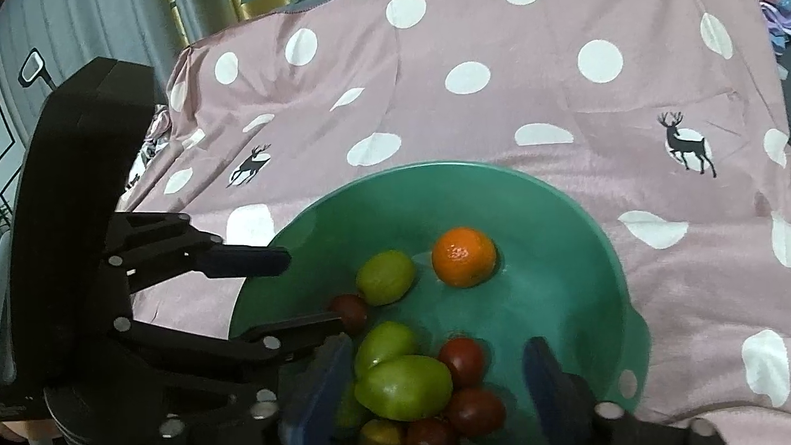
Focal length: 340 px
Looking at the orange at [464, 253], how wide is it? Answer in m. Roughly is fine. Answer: Just about 0.04 meters.
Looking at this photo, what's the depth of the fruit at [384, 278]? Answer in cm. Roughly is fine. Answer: It's about 23 centimeters away.
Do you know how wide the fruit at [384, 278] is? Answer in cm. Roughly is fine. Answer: Just about 4 centimeters.
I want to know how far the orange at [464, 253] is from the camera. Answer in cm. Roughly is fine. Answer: Depth: 22 centimeters.
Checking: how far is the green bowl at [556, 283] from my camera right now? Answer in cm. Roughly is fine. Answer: I'd estimate 21 centimeters.
